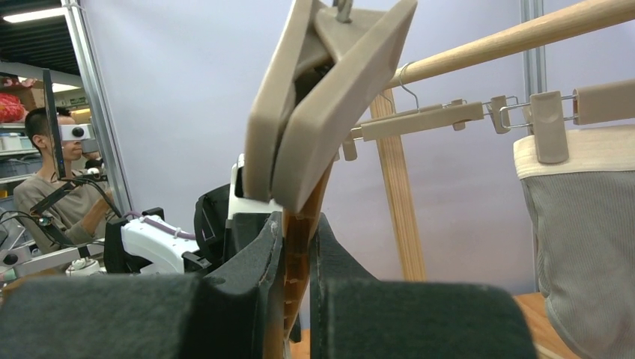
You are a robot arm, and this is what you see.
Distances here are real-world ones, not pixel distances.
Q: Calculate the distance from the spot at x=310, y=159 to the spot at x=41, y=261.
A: 35.6 inches
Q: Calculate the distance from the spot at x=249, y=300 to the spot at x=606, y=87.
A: 12.0 inches
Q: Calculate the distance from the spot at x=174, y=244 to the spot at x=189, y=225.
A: 14.2 inches
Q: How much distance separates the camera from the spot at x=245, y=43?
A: 29.4 inches
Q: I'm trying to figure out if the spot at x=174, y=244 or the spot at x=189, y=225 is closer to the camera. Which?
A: the spot at x=174, y=244
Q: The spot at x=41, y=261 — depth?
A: 28.0 inches
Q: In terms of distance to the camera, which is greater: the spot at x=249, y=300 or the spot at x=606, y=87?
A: the spot at x=606, y=87
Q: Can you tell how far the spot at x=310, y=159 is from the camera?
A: 2.9 inches
